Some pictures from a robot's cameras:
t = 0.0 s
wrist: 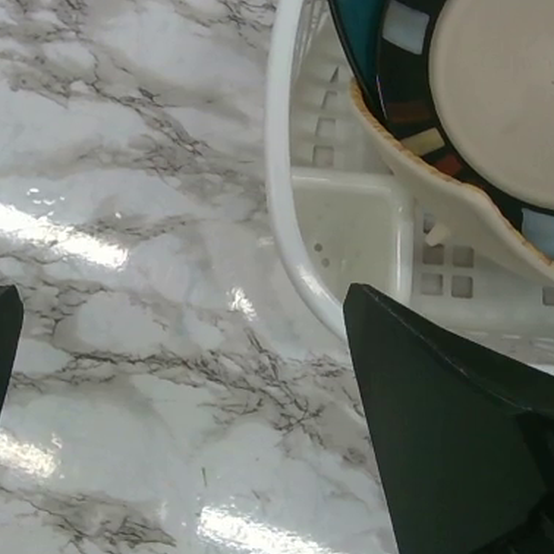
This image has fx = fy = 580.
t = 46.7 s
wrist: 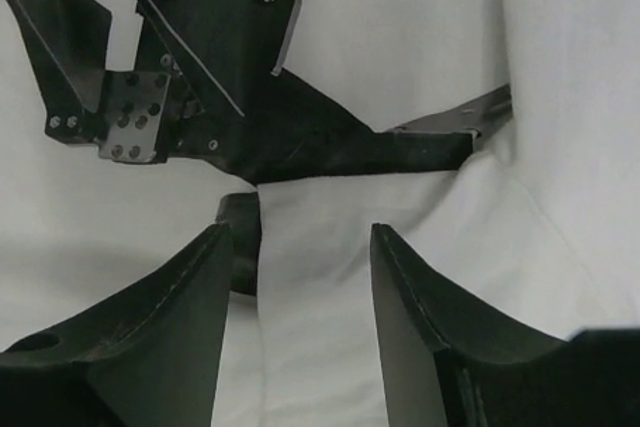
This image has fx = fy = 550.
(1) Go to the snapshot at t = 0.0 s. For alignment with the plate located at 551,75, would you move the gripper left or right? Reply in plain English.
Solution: Looks like right.
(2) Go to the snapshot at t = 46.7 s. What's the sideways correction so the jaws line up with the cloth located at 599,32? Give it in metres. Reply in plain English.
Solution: 0.086 m to the right, approximately.
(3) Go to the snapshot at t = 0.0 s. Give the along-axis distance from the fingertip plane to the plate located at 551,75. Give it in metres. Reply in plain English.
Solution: 0.187 m.
